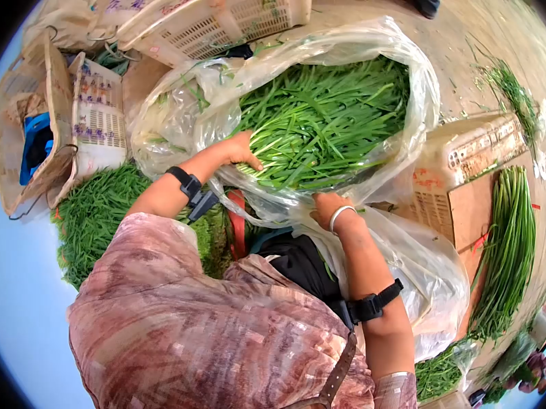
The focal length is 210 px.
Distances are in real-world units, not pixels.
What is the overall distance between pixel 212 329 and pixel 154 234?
0.132 meters

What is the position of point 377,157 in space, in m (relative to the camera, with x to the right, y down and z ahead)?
(0.255, -0.117, 0.458)

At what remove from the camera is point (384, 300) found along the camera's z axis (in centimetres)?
24.1

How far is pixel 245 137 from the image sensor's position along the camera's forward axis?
434mm

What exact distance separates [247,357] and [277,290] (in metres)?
0.106

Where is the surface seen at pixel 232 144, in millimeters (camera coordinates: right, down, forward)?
(-83, -122, 408)

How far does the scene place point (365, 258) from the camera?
0.947 ft

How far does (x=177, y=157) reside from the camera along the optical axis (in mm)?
766

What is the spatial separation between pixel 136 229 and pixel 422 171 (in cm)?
53.9

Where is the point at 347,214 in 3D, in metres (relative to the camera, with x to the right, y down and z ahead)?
(0.129, 0.017, 0.346)

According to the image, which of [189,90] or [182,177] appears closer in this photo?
[182,177]

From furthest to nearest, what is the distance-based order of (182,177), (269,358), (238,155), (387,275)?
(238,155) > (182,177) > (387,275) > (269,358)

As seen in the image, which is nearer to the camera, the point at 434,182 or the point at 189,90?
the point at 434,182

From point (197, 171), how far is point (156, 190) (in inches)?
3.34

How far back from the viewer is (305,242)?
0.404m

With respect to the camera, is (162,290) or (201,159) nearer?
(162,290)

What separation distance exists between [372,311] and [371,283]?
0.143 feet

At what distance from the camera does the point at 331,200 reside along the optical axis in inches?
14.89

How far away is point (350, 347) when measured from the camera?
192 millimetres

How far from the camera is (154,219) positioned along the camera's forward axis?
241 mm

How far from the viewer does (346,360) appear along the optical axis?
17.3 cm

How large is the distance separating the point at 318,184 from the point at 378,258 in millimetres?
266

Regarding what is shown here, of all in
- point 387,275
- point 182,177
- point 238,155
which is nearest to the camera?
point 387,275
